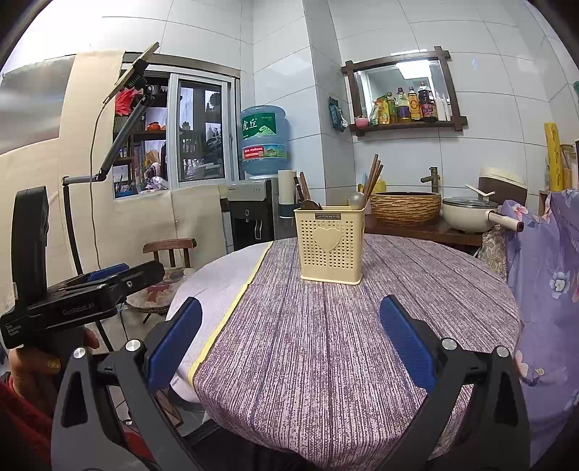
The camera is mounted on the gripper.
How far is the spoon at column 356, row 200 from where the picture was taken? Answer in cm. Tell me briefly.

About 43.0 cm.

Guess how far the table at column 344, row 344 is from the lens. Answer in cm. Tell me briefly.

Roughly 26.3 cm from the viewpoint.

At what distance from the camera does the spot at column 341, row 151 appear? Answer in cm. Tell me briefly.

Around 124.3 cm.

